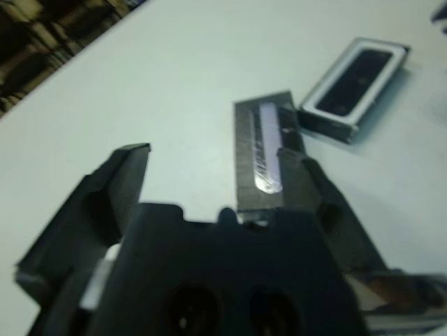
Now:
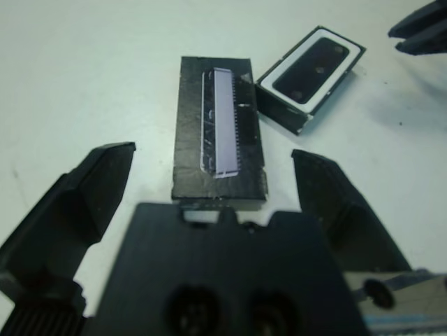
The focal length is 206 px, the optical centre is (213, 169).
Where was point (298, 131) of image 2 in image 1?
[348, 140]
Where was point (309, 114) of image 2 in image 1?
[353, 125]
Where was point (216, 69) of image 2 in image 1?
[261, 105]
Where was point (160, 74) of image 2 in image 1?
[220, 117]
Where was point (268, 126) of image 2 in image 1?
[319, 141]
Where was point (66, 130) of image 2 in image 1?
[162, 171]
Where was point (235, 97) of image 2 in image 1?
[280, 124]
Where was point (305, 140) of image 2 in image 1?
[358, 147]
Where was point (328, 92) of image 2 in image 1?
[373, 101]
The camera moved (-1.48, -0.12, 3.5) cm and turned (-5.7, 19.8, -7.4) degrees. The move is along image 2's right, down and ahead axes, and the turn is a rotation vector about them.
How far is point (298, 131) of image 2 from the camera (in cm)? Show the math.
Same point in image 1: (348, 140)
Lens distortion: small
Without the rotation = (348, 140) rotated by (5.7, -19.8, 7.4) degrees = (267, 136)
Disparity in x = 267 - 298 = -31 px
Pixels from centre = 267 - 213 = 54 px
Depth = (focal length · move right - pixels from centre · move ahead) / disparity = (206 · (-1.48) - 54 · 3.5) / (-31) = (-304.88 - 189) / (-31) = -493.88 / (-31) = 15.9 cm
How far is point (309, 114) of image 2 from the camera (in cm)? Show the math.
Same point in image 1: (353, 125)
Lens distortion: small
Without the rotation = (353, 125) rotated by (5.7, -19.8, 7.4) degrees = (273, 123)
Disparity in x = 273 - 309 = -36 px
Pixels from centre = 273 - 213 = 60 px
Depth = (focal length · move right - pixels from centre · move ahead) / disparity = (206 · (-1.48) - 60 · 3.5) / (-36) = (-304.88 - 210) / (-36) = -514.88 / (-36) = 14.3 cm
